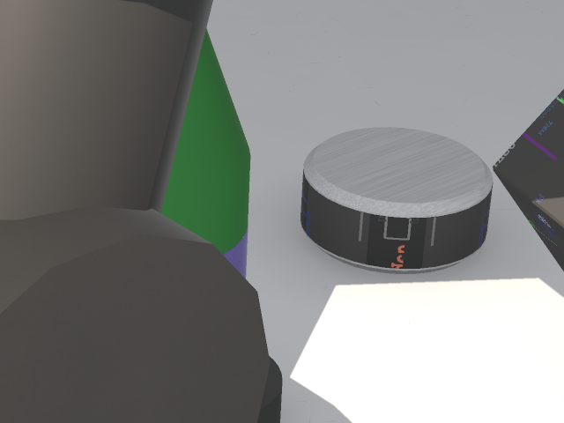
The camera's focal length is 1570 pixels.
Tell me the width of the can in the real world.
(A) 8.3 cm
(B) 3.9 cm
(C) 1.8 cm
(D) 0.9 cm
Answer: A
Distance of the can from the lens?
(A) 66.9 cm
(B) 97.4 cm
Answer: A
